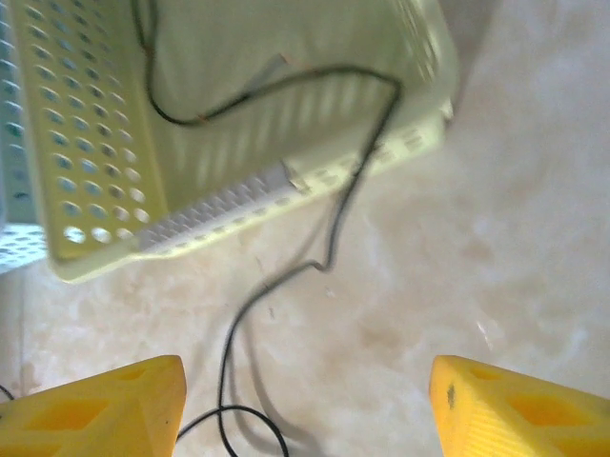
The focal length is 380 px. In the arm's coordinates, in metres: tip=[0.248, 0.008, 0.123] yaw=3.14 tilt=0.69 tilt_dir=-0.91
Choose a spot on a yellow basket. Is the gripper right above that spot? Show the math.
Yellow basket: pixel (134, 186)
Where the gripper would land: (405, 314)
Error right in the picture ≈ -0.172 m
Error up in the picture ≈ 0.080 m
Picture right, in the arm's axes = (cos(yaw), sin(yaw)) = (cos(3.14), sin(3.14)) = (-1.000, 0.002)
Picture up, in the arm's axes = (-sin(yaw), cos(yaw)) = (-0.002, -1.000)
Move = error right × picture right + error up × picture up = -0.172 × (-1.000, 0.002) + 0.080 × (-0.002, -1.000) = (0.172, -0.080) m
New position = tip + move = (0.248, 0.008) + (0.172, -0.080) = (0.420, -0.072) m
Distance to move = √(0.172² + (-0.080)²) = 0.190 m
Lined up (within 0.02 m)? 0.190 ≥ 0.02, so no
